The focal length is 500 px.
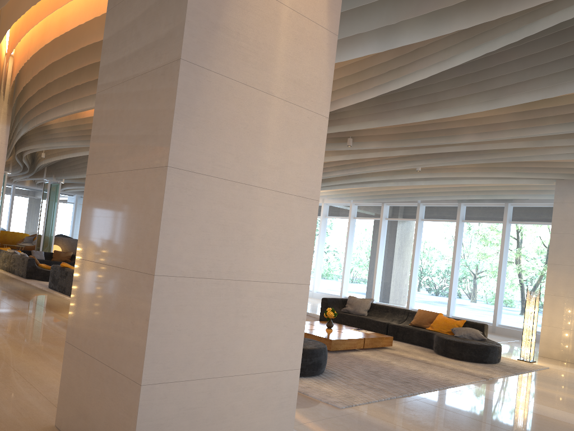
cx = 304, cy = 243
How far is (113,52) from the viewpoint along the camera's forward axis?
359cm

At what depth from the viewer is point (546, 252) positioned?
500 inches

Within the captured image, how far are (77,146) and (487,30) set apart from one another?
10596mm

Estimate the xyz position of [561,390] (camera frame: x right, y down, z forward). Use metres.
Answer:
(3.62, 2.05, 6.99)

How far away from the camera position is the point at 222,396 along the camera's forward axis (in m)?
3.20

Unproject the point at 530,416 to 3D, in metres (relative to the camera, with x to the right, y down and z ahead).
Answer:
(2.47, 1.88, 5.42)

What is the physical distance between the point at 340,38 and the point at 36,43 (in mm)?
4862

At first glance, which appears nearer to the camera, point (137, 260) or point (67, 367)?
point (137, 260)

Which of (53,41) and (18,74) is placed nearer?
(53,41)

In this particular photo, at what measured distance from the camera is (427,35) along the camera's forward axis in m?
4.44

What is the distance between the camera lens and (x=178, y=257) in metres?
2.92

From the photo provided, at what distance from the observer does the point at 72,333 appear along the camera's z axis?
11.9 feet

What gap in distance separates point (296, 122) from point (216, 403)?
1967mm

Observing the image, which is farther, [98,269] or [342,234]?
[342,234]

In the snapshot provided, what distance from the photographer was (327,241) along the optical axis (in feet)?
60.0

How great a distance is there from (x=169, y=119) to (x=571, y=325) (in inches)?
368

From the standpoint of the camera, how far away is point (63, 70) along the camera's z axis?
24.6ft

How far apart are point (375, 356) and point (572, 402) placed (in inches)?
110

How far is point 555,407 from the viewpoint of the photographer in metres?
5.98

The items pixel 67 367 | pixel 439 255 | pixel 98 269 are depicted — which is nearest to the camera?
pixel 98 269

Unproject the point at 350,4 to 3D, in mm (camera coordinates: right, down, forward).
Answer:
(405, -2113, 4392)

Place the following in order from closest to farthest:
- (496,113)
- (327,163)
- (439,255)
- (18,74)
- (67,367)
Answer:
(67,367) < (496,113) < (18,74) < (327,163) < (439,255)

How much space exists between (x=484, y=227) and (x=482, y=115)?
24.1 feet
